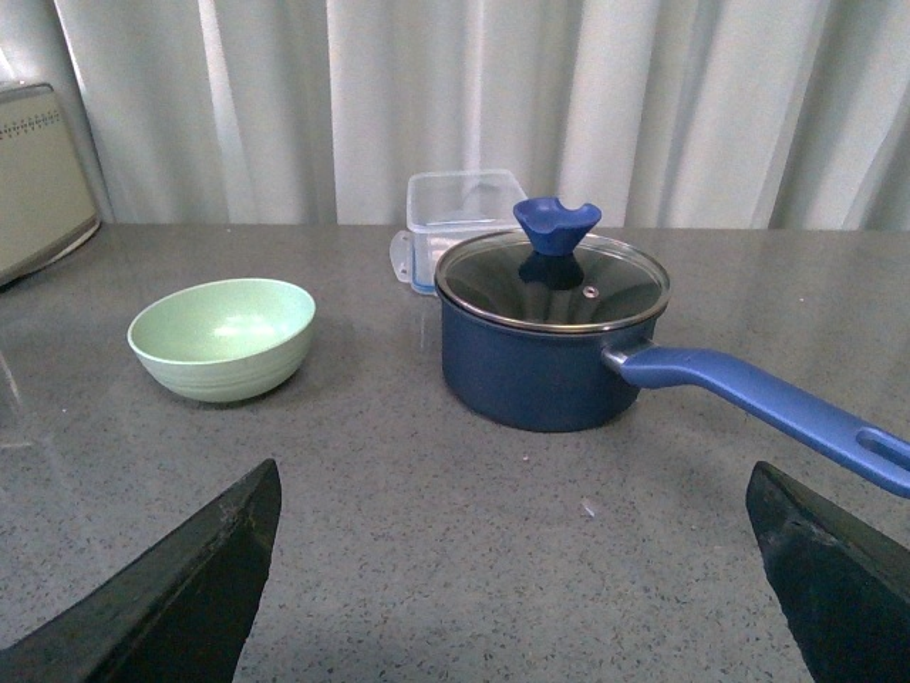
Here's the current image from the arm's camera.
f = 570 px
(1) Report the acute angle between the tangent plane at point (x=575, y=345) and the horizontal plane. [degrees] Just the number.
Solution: 84
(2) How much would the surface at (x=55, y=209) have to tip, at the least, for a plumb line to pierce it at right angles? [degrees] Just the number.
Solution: 90
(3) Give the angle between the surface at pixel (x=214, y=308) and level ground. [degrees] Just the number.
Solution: 71
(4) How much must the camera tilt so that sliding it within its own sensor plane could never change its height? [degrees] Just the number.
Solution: 60
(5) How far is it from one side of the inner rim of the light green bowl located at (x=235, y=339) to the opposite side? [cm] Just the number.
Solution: 13
